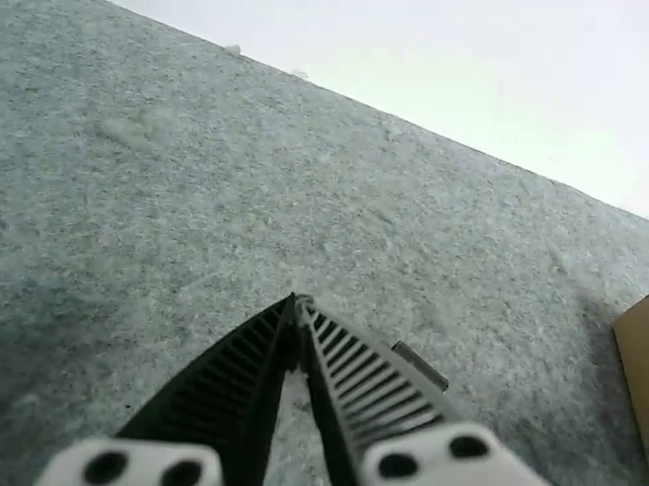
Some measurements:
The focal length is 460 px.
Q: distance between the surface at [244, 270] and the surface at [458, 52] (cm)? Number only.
29.1
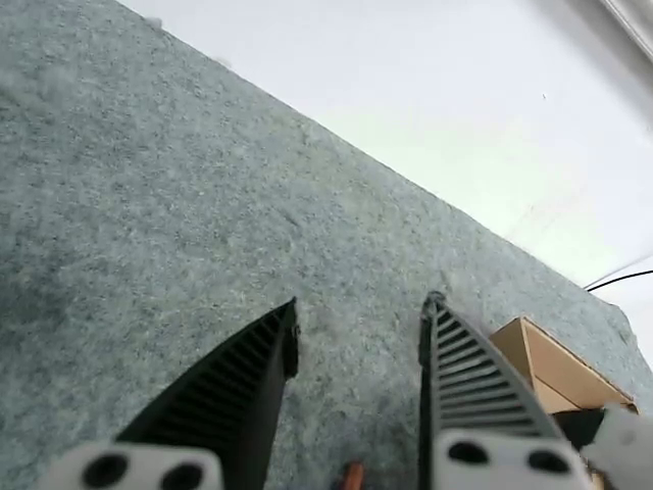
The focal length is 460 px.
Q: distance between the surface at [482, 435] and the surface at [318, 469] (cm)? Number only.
16.8
